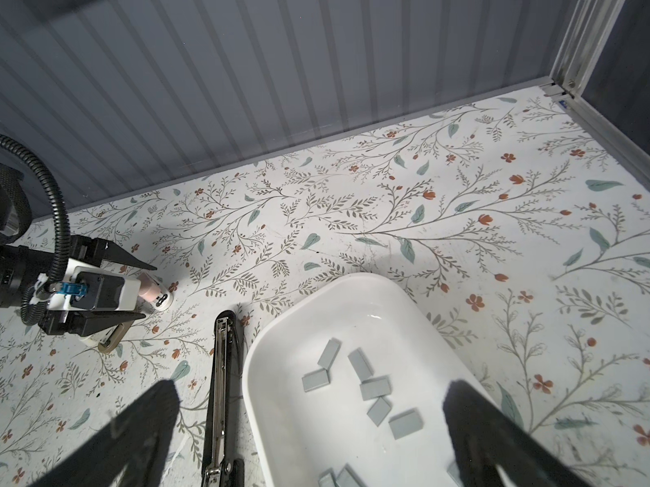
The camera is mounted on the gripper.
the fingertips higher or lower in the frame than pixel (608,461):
higher
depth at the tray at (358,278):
26.4 centimetres
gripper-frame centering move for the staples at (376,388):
right: 6.3 centimetres and down: 14.9 centimetres
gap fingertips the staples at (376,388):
19.6 centimetres
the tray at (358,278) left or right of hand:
right
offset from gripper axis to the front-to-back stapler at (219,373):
left: 9.5 centimetres and down: 16.2 centimetres
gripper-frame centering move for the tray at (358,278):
right: 4.8 centimetres and down: 6.3 centimetres
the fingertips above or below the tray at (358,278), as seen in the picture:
below
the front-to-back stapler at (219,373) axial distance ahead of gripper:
13.9 centimetres
